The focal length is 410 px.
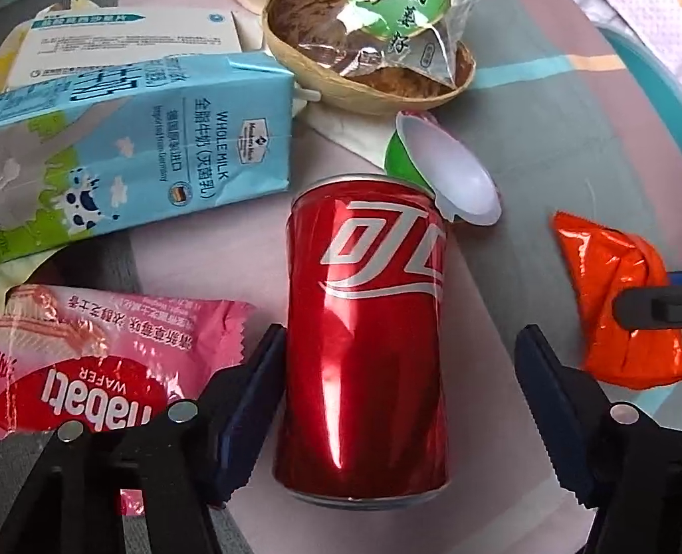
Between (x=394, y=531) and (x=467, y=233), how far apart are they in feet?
0.434

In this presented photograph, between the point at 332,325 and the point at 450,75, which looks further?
the point at 450,75

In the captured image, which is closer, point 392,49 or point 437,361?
point 437,361

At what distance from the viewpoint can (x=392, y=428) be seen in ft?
0.324

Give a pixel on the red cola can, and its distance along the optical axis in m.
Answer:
(366, 344), 0.104 m

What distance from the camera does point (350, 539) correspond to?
13.4cm

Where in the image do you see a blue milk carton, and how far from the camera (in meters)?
(127,158), 0.114 meters

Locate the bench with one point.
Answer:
(546, 78)

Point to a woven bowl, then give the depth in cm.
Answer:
(357, 91), 14.2 cm

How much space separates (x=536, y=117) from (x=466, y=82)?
7.7 cm

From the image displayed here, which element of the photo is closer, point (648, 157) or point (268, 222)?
point (268, 222)

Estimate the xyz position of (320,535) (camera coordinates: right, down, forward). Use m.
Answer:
(-0.011, 0.099, 0.134)

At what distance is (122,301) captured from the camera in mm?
119

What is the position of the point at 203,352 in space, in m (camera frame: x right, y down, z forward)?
(-0.043, 0.024, 0.121)

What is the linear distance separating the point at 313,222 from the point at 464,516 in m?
0.130

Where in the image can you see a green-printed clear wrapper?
(406,12)

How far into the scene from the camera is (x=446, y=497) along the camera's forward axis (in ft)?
0.471

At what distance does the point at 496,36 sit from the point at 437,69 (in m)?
0.108

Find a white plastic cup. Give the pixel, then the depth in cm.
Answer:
(459, 178), 16.3 cm

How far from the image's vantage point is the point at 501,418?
0.156 meters

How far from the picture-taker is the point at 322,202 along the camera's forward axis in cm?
11.4

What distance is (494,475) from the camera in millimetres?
149

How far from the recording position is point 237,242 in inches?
6.30
